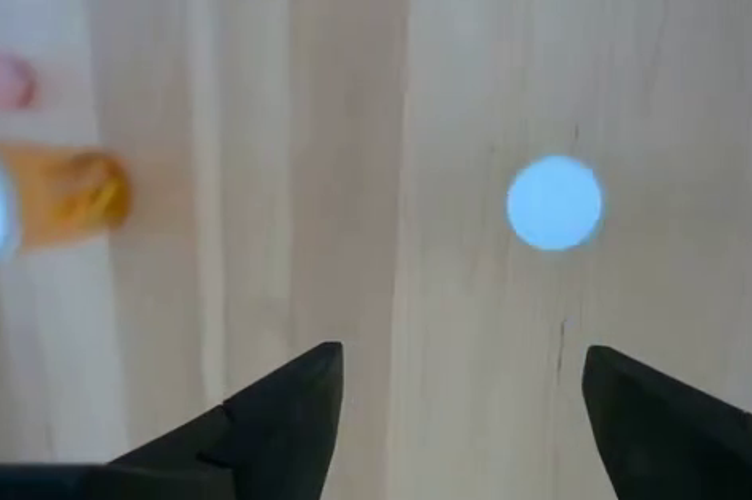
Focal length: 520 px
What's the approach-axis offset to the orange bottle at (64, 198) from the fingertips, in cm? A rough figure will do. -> 11
